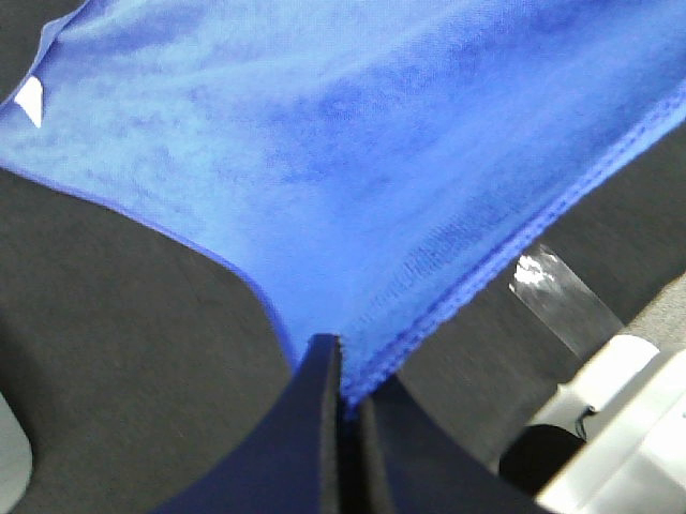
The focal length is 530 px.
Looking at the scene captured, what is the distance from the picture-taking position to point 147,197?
1.362ft

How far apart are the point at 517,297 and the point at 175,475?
30.0cm

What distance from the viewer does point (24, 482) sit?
1.304ft

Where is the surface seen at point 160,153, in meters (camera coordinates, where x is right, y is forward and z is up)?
(-0.141, 0.414, 0.062)

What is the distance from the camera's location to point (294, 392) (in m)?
0.090

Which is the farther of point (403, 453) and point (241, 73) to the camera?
point (241, 73)

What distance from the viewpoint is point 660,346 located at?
0.418 m

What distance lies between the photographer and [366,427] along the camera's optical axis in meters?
0.081

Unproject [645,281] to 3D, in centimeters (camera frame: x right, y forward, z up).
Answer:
(24.2, 42.4, -3.8)

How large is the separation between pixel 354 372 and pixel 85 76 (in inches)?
17.08

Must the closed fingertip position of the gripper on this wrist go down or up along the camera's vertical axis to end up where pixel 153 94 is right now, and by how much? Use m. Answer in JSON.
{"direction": "up", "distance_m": 0.143}

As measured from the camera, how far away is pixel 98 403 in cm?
41.5

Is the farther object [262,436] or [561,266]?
[561,266]

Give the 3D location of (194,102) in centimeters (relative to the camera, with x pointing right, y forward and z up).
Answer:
(-11.4, 41.4, 10.2)

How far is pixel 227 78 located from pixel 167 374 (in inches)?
9.25

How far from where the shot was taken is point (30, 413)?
1.359 ft

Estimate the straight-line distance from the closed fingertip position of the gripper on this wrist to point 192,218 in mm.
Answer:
307

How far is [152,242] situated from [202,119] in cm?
10.8

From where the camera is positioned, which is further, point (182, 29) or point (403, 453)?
point (182, 29)

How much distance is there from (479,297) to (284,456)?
37.4cm

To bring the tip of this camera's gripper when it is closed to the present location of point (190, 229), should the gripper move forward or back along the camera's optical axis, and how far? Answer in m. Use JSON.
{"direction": "forward", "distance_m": 0.283}

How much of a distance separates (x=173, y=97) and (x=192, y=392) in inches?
9.14

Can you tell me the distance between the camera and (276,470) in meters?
0.068

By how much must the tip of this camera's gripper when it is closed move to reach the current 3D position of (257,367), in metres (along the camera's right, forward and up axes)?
(-0.066, 0.297, -0.074)

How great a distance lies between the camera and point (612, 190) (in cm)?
43.3
